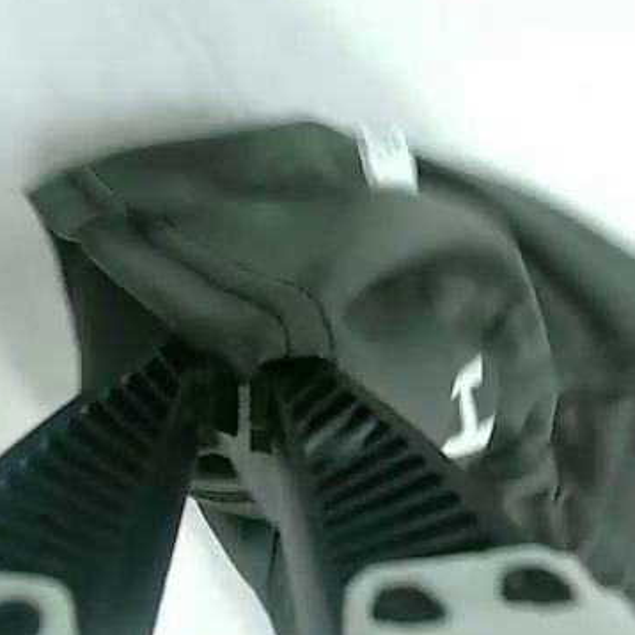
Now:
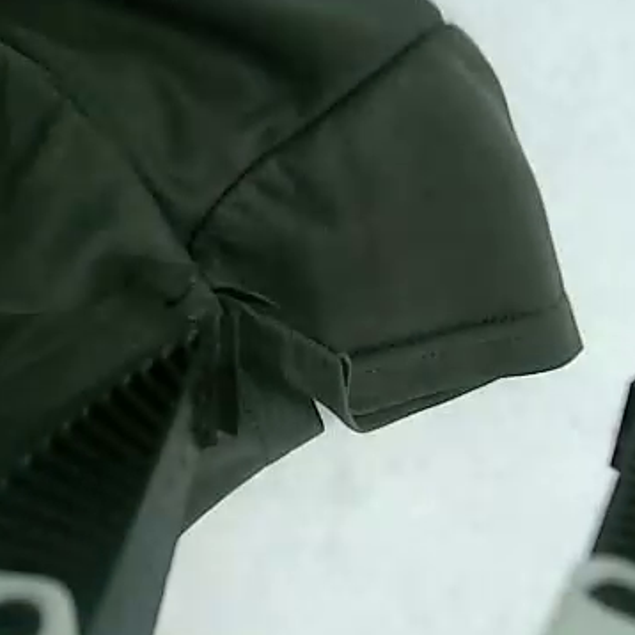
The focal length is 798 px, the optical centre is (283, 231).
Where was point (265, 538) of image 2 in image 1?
out of view
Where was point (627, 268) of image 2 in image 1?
out of view
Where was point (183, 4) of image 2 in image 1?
[562, 270]
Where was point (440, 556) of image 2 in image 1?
out of view
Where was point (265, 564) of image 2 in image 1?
out of view
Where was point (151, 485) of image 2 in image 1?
on the gripper
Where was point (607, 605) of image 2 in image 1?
on the gripper
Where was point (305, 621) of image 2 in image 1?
out of view
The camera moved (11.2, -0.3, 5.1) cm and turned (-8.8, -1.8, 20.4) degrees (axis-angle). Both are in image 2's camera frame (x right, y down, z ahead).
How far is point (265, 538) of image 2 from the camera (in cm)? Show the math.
Match in image 1: out of view, so can't triangulate
Depth ≈ 23.1 cm
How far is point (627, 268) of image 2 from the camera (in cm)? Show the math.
Match in image 1: out of view, so can't triangulate
Depth ≈ 24.0 cm
